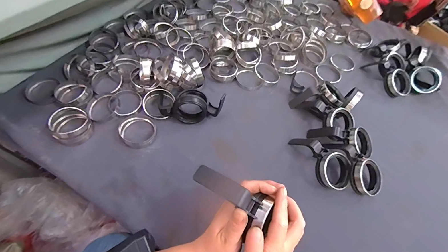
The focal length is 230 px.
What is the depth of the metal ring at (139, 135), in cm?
48.1
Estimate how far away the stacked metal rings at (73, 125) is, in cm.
47.1
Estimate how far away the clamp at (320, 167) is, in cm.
47.1
